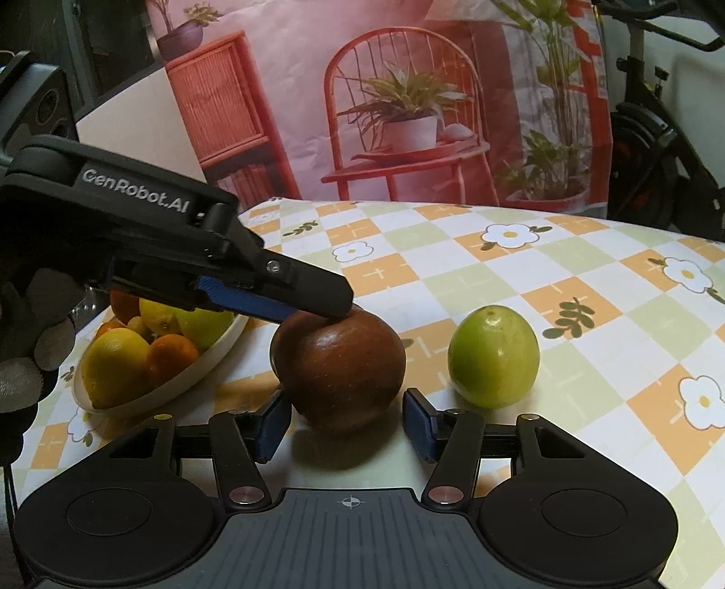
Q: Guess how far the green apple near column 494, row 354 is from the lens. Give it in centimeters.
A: The camera is 13.4 centimetres from the green apple near column 494, row 354.
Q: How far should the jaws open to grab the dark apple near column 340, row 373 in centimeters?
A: 4.8 centimetres or so.
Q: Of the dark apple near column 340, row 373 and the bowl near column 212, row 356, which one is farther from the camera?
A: The bowl is more distant.
